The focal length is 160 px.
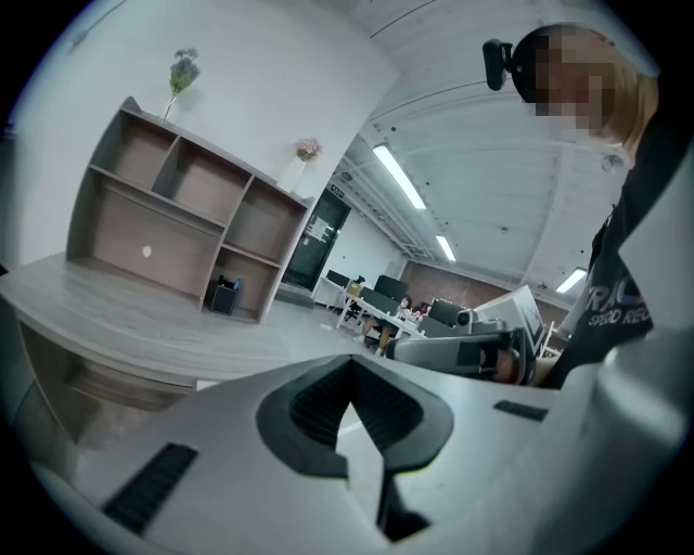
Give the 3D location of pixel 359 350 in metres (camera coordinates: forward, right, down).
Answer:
(1.696, 0.125, 0.797)

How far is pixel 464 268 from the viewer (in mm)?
2887

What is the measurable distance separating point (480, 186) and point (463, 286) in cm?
226.9

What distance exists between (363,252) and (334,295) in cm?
96.8

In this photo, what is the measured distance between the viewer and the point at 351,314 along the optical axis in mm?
2661

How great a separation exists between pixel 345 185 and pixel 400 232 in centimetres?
131.0

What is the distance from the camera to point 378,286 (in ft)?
6.099

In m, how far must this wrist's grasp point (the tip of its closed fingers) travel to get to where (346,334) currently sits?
2.019

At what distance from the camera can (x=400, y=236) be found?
3.066 metres

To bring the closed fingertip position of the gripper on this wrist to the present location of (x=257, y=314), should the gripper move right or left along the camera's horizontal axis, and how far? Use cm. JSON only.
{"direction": "left", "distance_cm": 27.8}

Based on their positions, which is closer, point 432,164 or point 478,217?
point 432,164

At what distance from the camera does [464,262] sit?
9.170 feet

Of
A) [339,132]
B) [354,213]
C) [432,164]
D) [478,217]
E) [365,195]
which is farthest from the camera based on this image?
[354,213]

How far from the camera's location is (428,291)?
328.5cm

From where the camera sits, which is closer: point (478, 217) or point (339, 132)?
point (339, 132)

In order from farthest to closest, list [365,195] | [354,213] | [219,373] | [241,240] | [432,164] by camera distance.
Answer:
1. [354,213]
2. [365,195]
3. [432,164]
4. [241,240]
5. [219,373]

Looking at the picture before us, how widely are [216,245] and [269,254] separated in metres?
0.150

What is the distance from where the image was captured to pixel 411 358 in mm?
67

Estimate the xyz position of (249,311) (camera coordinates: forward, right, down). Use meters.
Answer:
(0.456, -0.302, 0.105)

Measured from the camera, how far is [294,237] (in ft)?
1.404

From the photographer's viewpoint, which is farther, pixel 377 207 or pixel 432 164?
pixel 377 207

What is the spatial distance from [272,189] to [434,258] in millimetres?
3558

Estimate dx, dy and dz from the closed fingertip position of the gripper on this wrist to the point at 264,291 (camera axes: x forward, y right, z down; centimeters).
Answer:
(35.6, -26.4, -1.3)

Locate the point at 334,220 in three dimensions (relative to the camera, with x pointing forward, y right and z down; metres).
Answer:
(2.586, -0.220, -0.939)

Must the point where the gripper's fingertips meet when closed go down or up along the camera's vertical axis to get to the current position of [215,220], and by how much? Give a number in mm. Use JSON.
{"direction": "up", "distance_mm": 179}

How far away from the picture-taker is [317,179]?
19.44 inches

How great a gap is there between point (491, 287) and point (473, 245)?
3.648 feet
